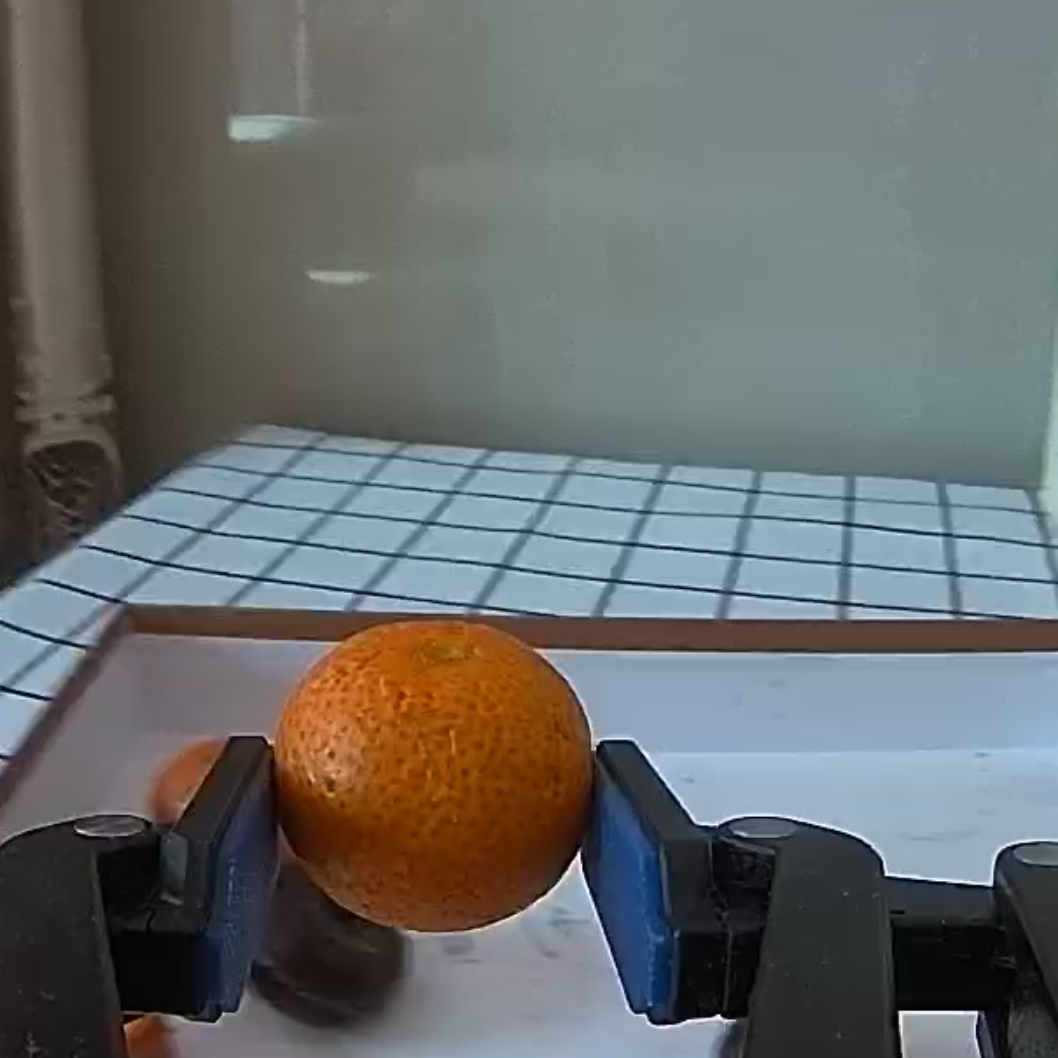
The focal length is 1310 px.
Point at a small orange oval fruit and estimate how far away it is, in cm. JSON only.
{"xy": [431, 782], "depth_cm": 13.1}
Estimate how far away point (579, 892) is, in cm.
33.1
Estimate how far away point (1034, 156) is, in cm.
59.0
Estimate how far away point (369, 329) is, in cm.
73.1
